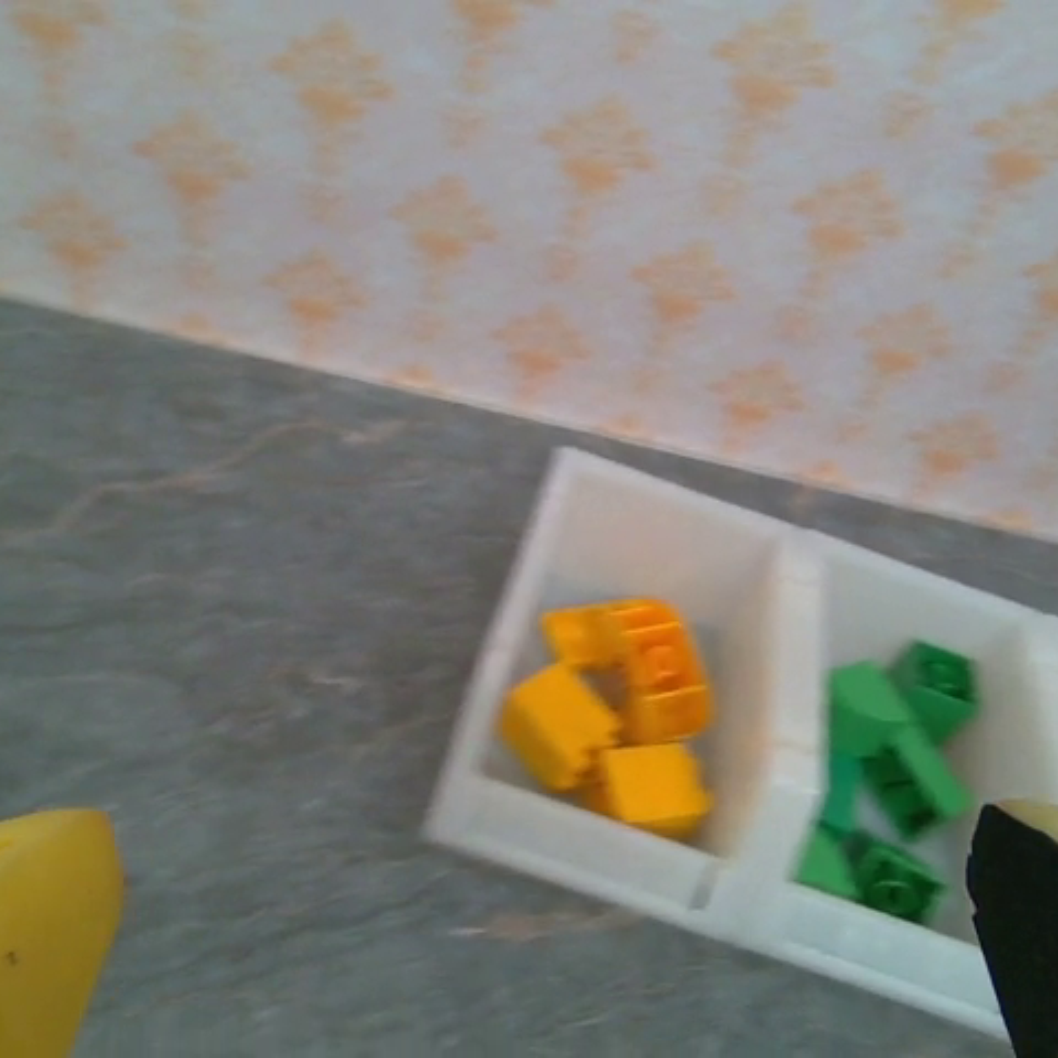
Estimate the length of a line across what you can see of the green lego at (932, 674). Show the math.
Real size: about 4.2 cm
Opposite edges: (910, 644), (965, 721)
Size in the image = sqrt((965 - 910)^2 + (721 - 644)^2) = 95 px
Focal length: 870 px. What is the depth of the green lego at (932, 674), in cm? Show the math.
Depth = focal length * real size / size in the image = 870 * 4.2 / 95 = 38.5 cm
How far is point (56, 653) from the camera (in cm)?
36.6
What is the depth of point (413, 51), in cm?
43.0
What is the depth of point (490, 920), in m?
0.332
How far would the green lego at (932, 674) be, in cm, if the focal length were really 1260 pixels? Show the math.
Depth = focal length * real size / size in the image = 1260 * 4.2 / 95 = 55.7 cm
